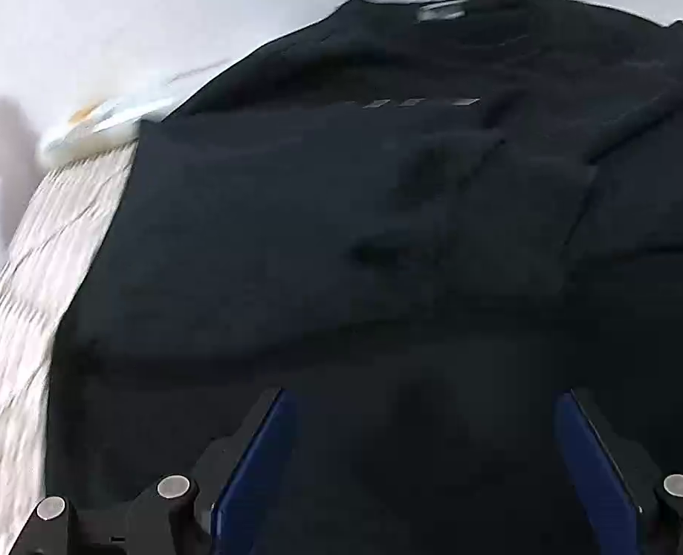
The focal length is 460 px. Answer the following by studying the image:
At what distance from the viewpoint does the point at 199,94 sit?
0.334 metres

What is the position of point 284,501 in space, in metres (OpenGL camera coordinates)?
(-0.024, -0.082, -0.155)

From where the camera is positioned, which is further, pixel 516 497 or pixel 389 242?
pixel 389 242

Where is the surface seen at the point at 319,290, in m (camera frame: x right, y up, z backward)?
(-0.010, -0.006, -0.208)

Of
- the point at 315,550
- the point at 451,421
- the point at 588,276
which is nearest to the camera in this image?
the point at 315,550

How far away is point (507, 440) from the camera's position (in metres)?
0.156

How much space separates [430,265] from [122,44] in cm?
37.9

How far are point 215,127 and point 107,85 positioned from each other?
0.655 feet

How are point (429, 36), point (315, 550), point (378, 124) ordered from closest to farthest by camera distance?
point (315, 550) → point (378, 124) → point (429, 36)

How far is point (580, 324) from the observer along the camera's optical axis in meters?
0.178

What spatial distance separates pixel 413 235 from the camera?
21.8cm

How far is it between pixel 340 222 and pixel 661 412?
173 mm

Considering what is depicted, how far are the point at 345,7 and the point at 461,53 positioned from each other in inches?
4.43

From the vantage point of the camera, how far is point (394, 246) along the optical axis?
0.216 metres

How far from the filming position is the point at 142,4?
346mm

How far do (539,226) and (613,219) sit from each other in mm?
43

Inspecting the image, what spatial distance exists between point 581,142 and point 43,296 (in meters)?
0.368

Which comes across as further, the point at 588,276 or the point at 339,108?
the point at 339,108

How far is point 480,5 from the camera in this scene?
339mm

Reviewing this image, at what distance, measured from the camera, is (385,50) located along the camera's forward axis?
0.332m

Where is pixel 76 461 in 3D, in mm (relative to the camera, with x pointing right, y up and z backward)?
(-129, -85, -178)

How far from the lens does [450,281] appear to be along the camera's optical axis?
200 mm
